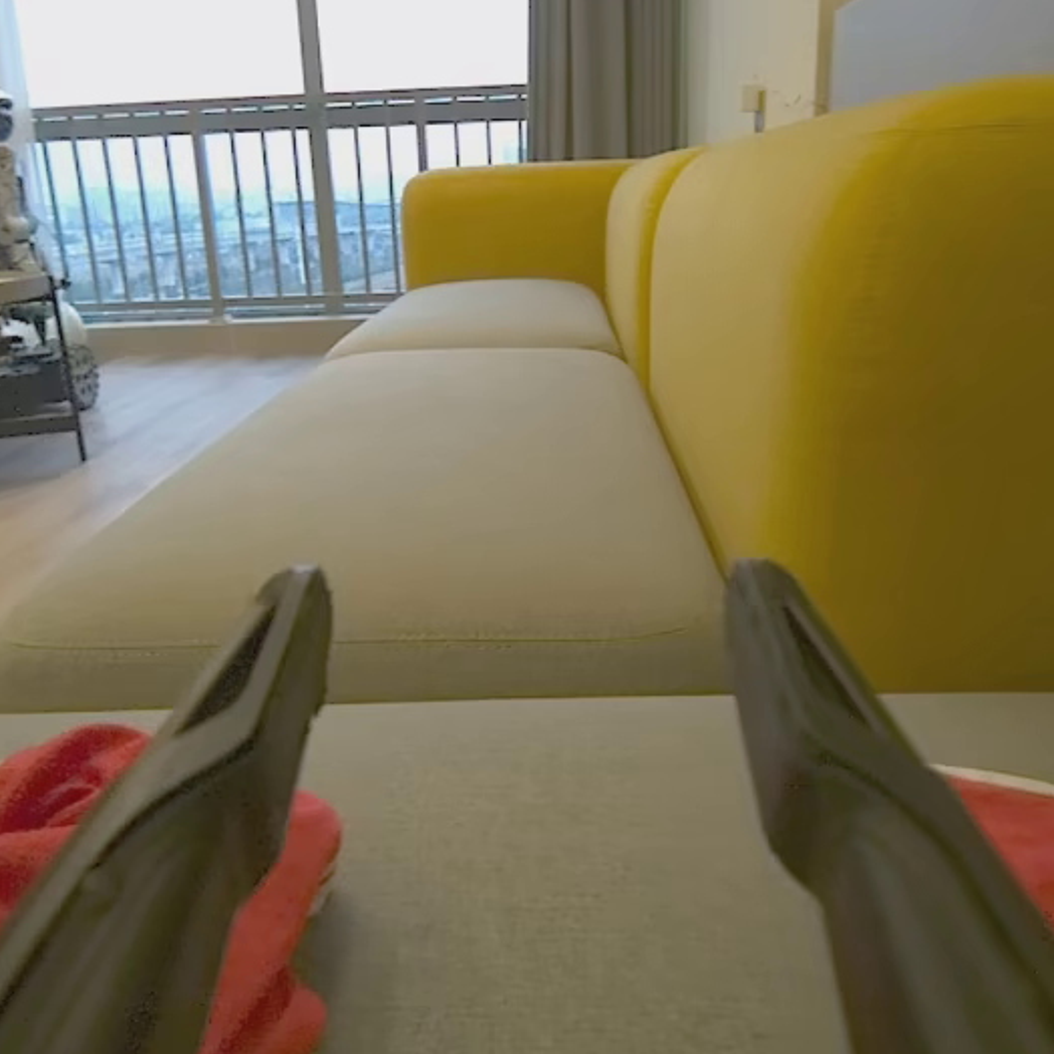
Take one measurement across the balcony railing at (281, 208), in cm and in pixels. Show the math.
Real span ~ 84.3 cm
Opposite edges: (276, 98), (286, 313)
Apparent span = sqrt((286 - 276)**2 + (313 - 98)**2) = 215 px
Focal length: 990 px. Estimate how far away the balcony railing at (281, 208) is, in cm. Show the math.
Distance from the camera = focal length * real span / apparent span = 990 * 84.3 / 215 = 388.2 cm
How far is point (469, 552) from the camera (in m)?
0.748
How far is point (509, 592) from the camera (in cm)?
70.5
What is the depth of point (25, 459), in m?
2.513
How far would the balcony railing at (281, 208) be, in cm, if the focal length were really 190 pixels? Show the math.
Distance from the camera = focal length * real span / apparent span = 190 * 84.3 / 215 = 74.5 cm
